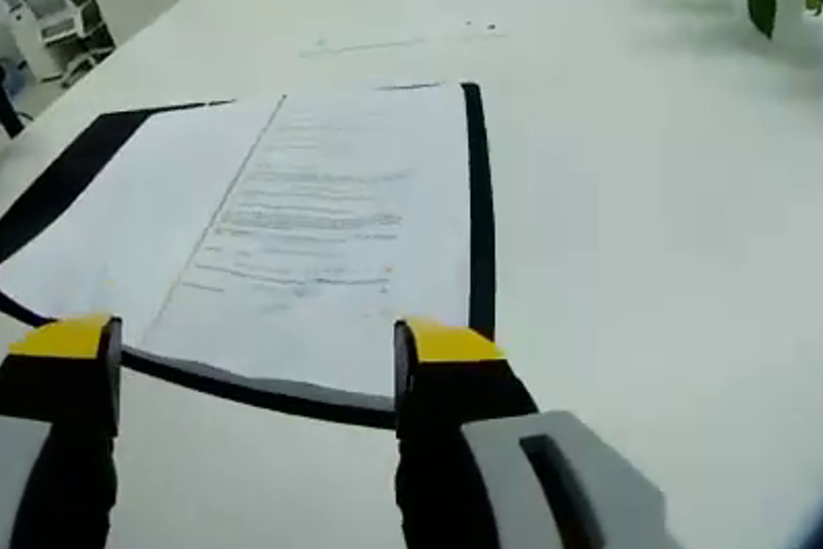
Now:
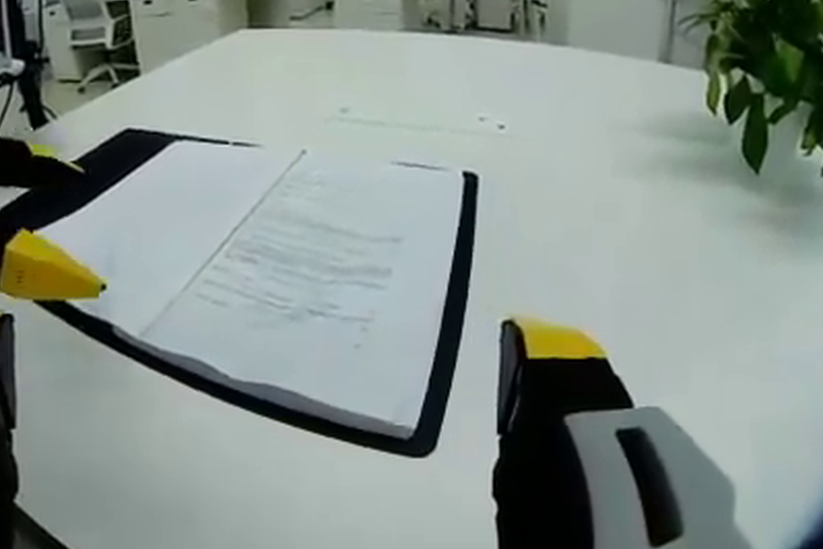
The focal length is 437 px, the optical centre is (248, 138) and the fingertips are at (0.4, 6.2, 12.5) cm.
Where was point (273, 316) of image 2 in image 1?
[277, 294]
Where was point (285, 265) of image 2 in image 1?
[282, 230]
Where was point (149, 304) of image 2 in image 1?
[145, 306]
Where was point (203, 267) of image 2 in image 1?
[194, 251]
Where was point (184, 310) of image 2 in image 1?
[181, 305]
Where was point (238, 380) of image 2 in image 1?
[251, 378]
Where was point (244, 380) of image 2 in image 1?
[258, 378]
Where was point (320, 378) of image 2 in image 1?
[341, 359]
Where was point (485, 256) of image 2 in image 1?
[503, 176]
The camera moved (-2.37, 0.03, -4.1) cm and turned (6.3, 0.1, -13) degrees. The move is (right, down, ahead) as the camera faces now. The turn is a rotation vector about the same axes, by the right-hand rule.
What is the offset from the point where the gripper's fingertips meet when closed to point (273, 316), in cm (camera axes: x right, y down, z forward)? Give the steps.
Match in image 1: (277, 294)
Lens distortion: small
Corrected for the turn = (277, 294) rotated by (-6.3, -0.1, 13) degrees = (234, 353)
Parallax in x = 234 - 273 = -39 px
Pixels from centre = 234 - 248 = -14 px
Depth = (focal length · move right - pixels from centre · move ahead) / parallax = (437 · (-2.37) - (-14) · (-4.1)) / (-39) = (-1035.69 - 57.4) / (-39) = -1093.09 / (-39) = 28.0 cm
Right of the camera ≈ 1.7 cm
Down from the camera ≈ 12.2 cm
From the fingertips = (right, down, depth) - fingertips = (1.7, 12.2, 28.0) - (0.4, 6.2, 12.5) = (1.3, 6.0, 15.5) cm
Would the fingertips close on that exact spot? no
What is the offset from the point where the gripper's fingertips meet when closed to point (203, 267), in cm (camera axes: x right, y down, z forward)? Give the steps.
Match in image 1: (194, 251)
Lens distortion: small
Corrected for the turn = (194, 251) rotated by (-6.3, -0.1, 13) degrees = (161, 288)
Parallax in x = 161 - 203 = -42 px
Pixels from centre = 161 - 248 = -87 px
Depth = (focal length · move right - pixels from centre · move ahead) / parallax = (437 · (-2.37) - (-87) · (-4.1)) / (-42) = (-1035.69 - 356.7) / (-42) = -1392.39 / (-42) = 33.2 cm
Right of the camera ≈ -3.6 cm
Down from the camera ≈ 10.2 cm
From the fingertips = (right, down, depth) - fingertips = (-3.6, 10.2, 33.2) - (0.4, 6.2, 12.5) = (-4.0, 4.0, 20.7) cm
Would the fingertips close on that exact spot? no
